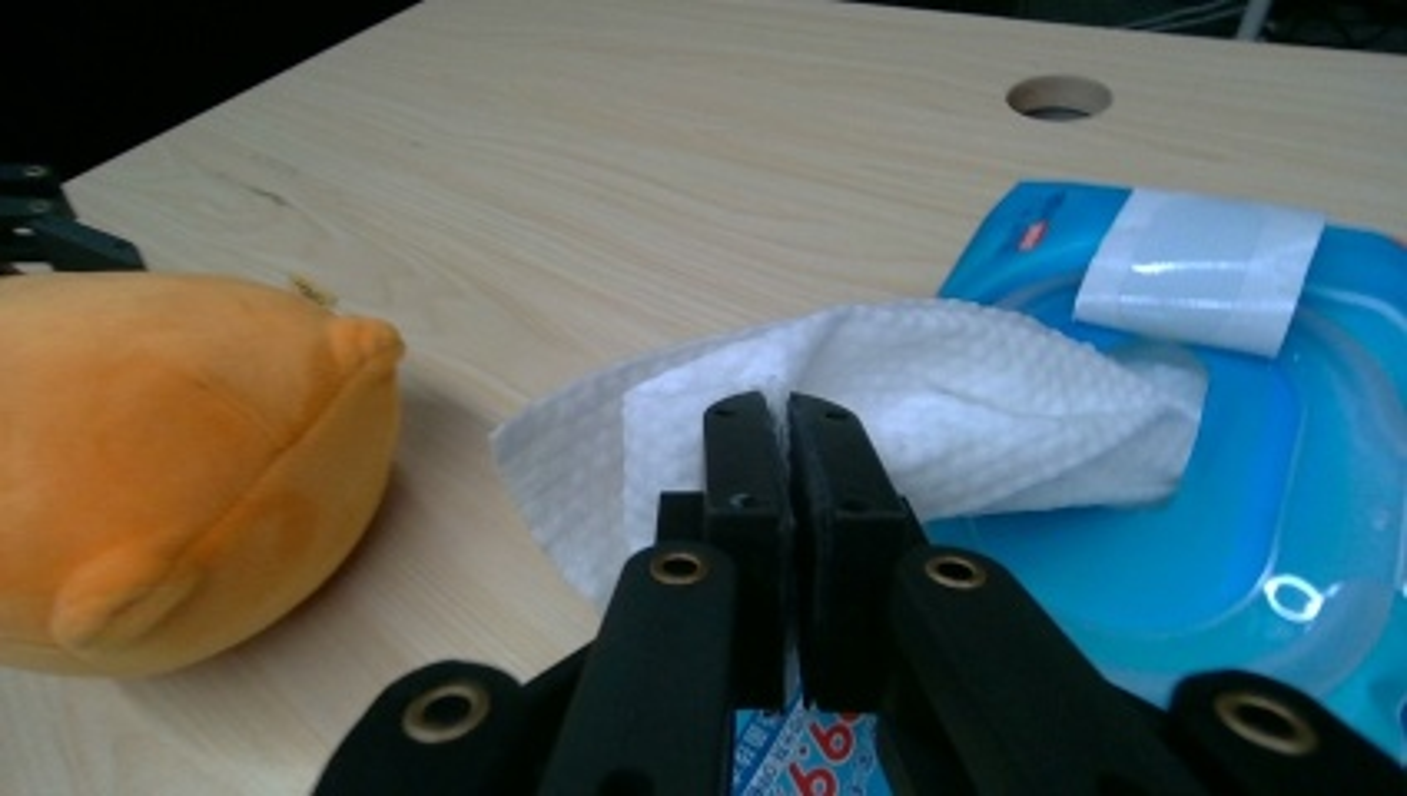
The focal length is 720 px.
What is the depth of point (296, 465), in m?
0.196
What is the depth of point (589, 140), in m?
0.410
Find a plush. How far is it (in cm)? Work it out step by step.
Position in the image: (204, 406)
Edges: (200, 276), (200, 658)
Apparent span = 658 - 276 = 382 px
Real span ≈ 10.6 cm
Depth = focal length × real span / apparent span = 720 × 10.6 / 382 = 20.0 cm
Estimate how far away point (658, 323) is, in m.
0.296
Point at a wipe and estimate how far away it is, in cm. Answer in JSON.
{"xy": [993, 376], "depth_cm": 14.1}
